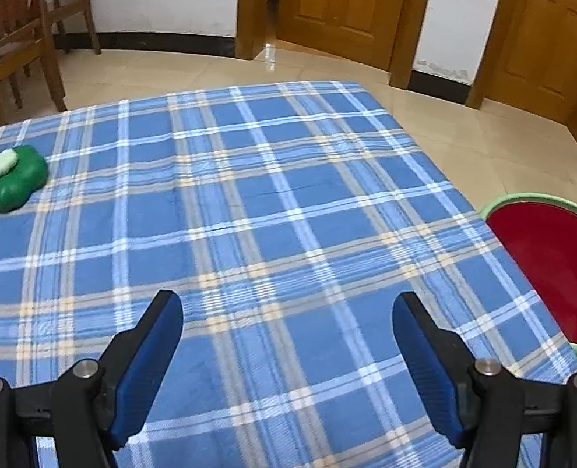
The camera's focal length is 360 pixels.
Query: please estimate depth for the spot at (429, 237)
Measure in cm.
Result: Its depth is about 30.3 cm.
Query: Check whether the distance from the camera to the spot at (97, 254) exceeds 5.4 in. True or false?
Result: True
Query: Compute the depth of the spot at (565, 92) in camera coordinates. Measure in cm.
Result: 166.7 cm, roughly.
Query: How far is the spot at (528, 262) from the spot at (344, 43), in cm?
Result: Roughly 187.9 cm in a straight line.
